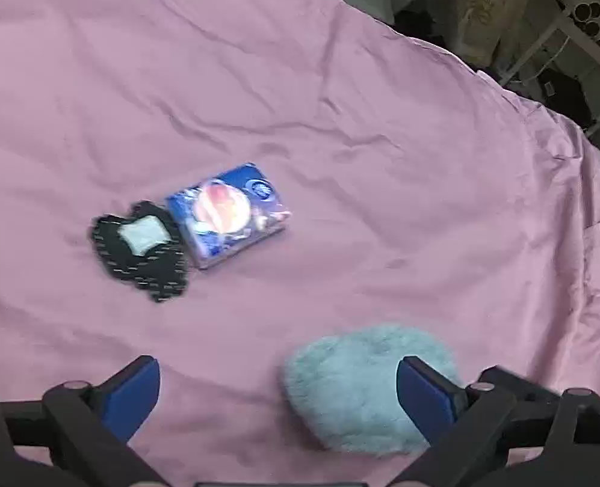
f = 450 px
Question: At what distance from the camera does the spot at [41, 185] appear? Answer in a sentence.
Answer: Looking through the camera, the spot at [41, 185] is about 27.2 centimeters away.

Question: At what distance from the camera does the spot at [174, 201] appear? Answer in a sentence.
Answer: Looking through the camera, the spot at [174, 201] is about 29.0 centimeters away.

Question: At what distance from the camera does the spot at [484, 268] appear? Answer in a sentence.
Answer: Looking through the camera, the spot at [484, 268] is about 36.9 centimeters away.

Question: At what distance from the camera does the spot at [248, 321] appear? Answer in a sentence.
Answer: Looking through the camera, the spot at [248, 321] is about 28.4 centimeters away.

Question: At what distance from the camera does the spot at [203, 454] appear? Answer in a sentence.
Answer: Looking through the camera, the spot at [203, 454] is about 23.7 centimeters away.

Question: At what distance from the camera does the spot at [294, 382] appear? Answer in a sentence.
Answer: Looking through the camera, the spot at [294, 382] is about 23.8 centimeters away.

